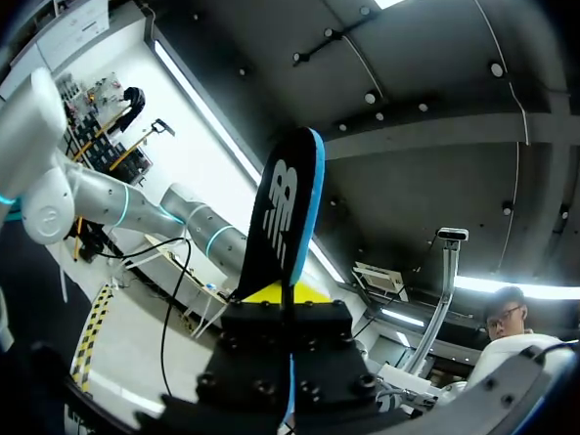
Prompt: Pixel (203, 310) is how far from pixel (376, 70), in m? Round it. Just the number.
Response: 4.1

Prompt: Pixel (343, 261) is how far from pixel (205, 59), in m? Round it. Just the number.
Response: 4.7

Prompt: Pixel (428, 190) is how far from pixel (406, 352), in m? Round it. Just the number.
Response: 6.2

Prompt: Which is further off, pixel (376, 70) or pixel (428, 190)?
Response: pixel (428, 190)

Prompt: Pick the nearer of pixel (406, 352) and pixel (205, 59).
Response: pixel (205, 59)

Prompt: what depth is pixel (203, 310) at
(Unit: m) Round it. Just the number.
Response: 3.0

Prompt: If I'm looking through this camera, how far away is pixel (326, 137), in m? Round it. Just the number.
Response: 2.4

